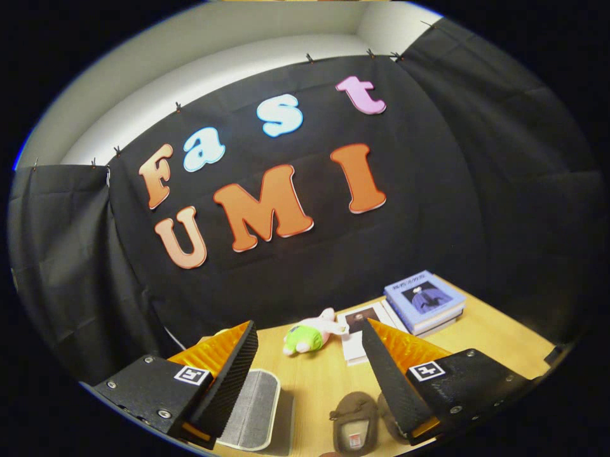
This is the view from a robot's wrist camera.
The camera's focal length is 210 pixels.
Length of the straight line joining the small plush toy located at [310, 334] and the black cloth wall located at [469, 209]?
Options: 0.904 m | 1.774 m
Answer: 0.904 m
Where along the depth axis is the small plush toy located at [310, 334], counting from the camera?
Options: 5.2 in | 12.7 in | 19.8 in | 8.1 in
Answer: 19.8 in
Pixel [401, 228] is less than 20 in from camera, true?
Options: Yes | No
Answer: No
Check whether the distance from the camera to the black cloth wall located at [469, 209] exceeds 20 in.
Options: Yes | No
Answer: Yes
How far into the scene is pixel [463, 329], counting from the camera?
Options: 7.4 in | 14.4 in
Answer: 14.4 in
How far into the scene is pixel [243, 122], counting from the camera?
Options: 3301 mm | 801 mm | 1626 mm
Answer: 801 mm
